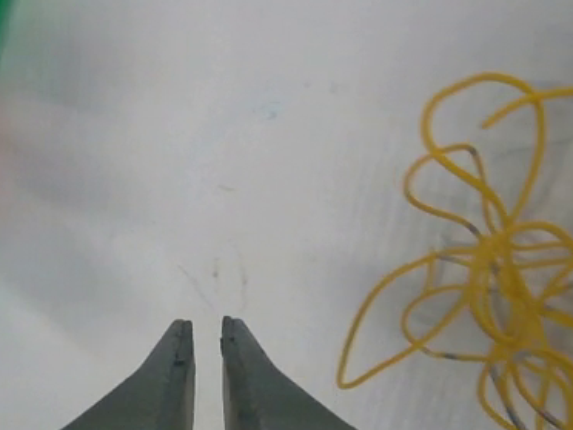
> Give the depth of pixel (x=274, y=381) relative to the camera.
approximately 10.1 centimetres
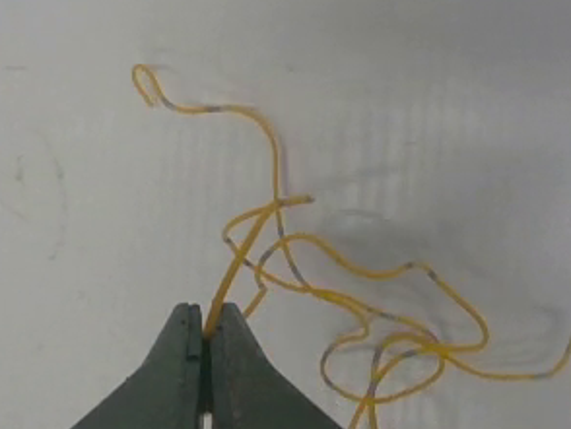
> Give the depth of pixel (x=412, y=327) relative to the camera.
approximately 21.3 centimetres
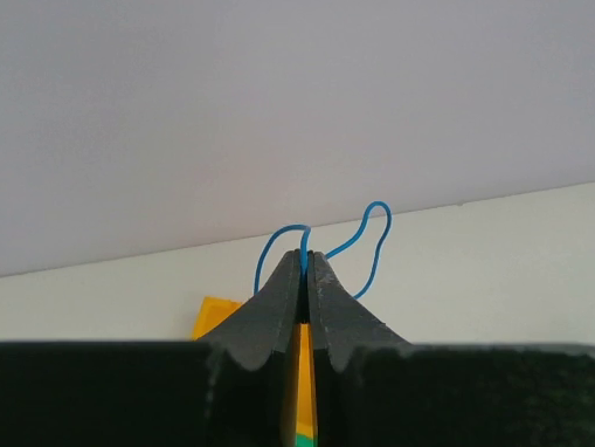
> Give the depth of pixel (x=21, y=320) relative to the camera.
approximately 58.9 centimetres
